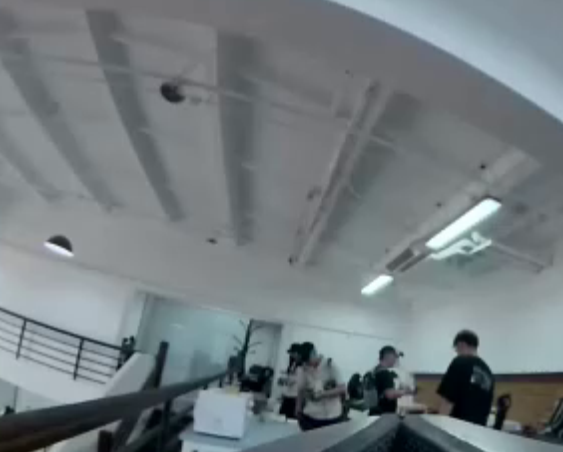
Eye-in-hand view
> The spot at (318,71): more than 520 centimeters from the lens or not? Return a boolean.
False
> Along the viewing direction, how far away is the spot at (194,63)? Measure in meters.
~2.912 meters
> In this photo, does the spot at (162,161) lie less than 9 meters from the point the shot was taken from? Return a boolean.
True
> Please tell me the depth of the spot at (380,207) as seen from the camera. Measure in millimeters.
~3879 millimeters
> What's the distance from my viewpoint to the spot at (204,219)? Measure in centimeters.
~608.0 centimeters
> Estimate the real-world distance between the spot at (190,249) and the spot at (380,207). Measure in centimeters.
~416.2 centimeters
